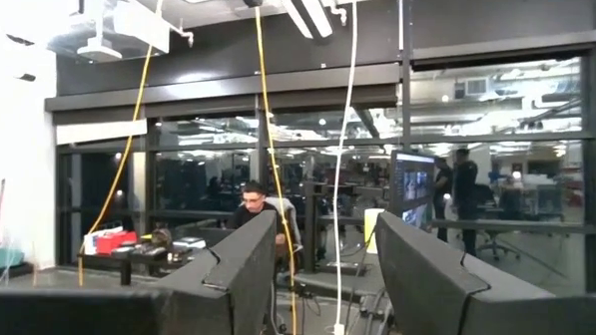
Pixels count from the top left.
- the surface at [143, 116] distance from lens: 12.2 feet
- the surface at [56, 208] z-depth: 13.4 feet
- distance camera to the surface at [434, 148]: 10.4 feet
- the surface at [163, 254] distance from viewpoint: 7.3 feet
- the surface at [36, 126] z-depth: 12.7 feet
